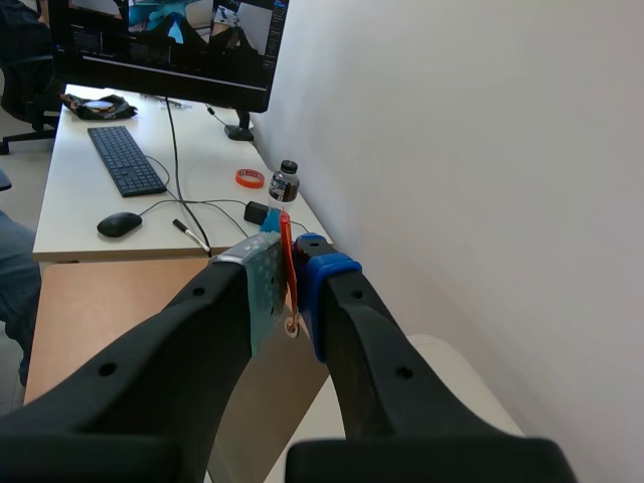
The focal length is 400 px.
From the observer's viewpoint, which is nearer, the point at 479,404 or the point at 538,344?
the point at 479,404

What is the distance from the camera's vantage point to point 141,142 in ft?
4.18

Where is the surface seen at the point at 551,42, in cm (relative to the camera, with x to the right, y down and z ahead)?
(33.3, -29.2, 57.7)

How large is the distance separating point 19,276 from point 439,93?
113.6cm

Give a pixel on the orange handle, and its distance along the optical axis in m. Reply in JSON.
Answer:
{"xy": [287, 257], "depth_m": 0.127}

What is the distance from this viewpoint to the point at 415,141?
83.5 cm

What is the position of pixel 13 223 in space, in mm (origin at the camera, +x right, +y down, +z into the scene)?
(-866, -42, 1069)

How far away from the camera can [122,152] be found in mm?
1170

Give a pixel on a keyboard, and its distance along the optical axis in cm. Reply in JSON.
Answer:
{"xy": [126, 160], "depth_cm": 113.9}

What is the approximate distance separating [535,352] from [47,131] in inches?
105.79

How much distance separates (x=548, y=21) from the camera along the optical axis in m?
0.58

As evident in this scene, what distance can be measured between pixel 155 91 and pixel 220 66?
20.9 cm

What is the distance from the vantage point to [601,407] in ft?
1.75

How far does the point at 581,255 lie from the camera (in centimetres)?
55.0

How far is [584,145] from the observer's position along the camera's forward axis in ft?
1.78

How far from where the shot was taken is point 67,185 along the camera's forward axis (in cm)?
99.0

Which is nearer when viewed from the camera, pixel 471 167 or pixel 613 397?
pixel 613 397

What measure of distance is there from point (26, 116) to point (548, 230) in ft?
8.31

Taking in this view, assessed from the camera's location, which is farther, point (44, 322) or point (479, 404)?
point (44, 322)
